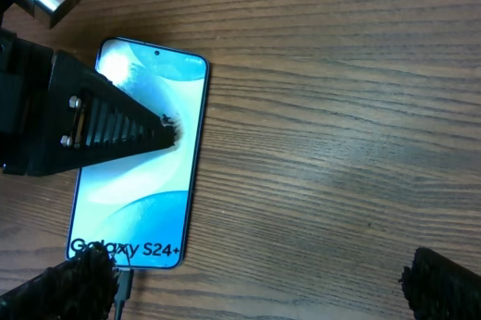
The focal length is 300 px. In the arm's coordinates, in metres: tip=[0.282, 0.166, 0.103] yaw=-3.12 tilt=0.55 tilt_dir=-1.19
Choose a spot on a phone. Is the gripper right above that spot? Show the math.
Phone: pixel (133, 190)
Going straight down, the gripper lands at: (303, 217)
Error right in the picture ≈ -0.119 m
Error up in the picture ≈ 0.017 m
Picture right, in the arm's axes = (cos(yaw), sin(yaw)) = (cos(-3.12), sin(-3.12)) = (-1.000, -0.022)
Picture up, in the arm's axes = (-sin(yaw), cos(yaw)) = (0.022, -1.000)
Move = error right * picture right + error up * picture up = -0.119 * (-1.000, -0.022) + 0.017 * (0.022, -1.000) = (0.119, -0.014) m
New position = tip + move = (0.282, 0.166) + (0.119, -0.014) = (0.401, 0.152) m
Distance to move = sqrt(0.119^2 + (-0.014)^2) = 0.120 m
Lined up (within 0.02 m)? 0.120 >= 0.02, so no
